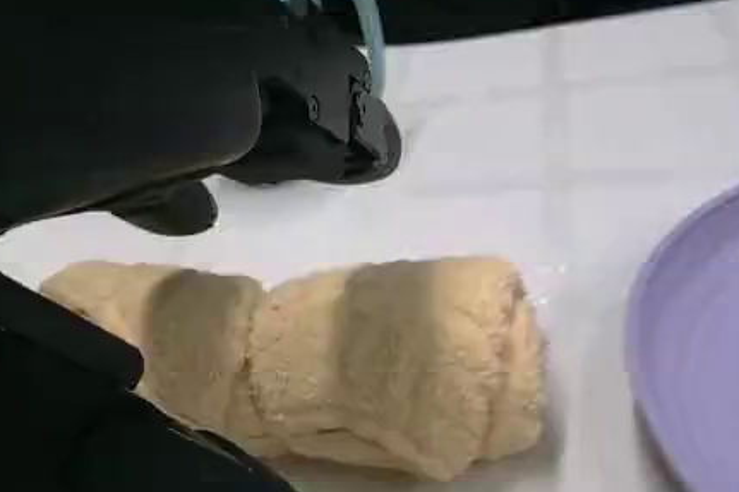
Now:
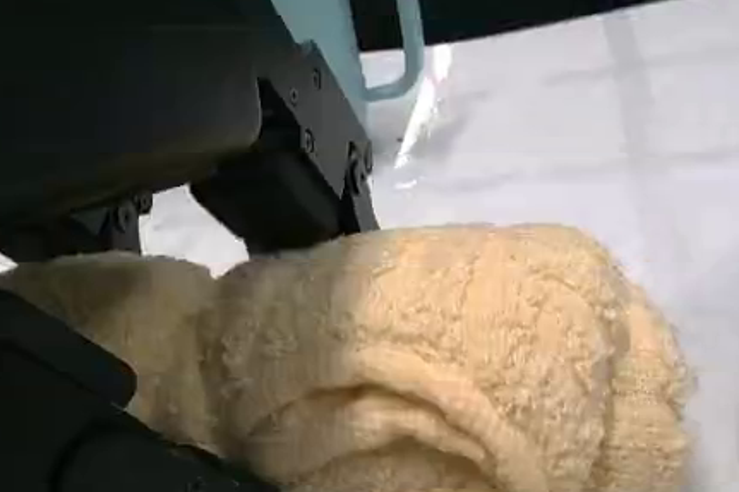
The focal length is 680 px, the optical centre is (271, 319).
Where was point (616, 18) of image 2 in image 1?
[551, 35]
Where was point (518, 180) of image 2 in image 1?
[460, 186]
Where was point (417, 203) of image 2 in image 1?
[380, 201]
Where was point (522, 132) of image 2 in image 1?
[466, 142]
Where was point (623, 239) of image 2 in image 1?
[530, 241]
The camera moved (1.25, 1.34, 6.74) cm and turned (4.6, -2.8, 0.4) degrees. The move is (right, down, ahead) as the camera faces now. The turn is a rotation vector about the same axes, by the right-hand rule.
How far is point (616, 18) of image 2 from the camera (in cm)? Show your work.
Same point in image 1: (551, 35)
Lens distortion: too large to triangulate
Depth ≈ 34.6 cm
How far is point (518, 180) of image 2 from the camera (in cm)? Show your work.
Same point in image 1: (460, 186)
Lens distortion: small
Without the rotation = (460, 186) rotated by (-4.6, 2.8, -0.4) degrees = (493, 239)
Shift in y = 239 - 180 = 59 px
Pixels from centre = 239 - 319 = -80 px
Depth = (focal length * move down - pixels from centre * move ahead) / shift = (680 * 1.34 - (-80) * 6.74) / 59 = (911.2 - (-539.2)) / 59 = 1450.4 / 59 = 24.6 cm
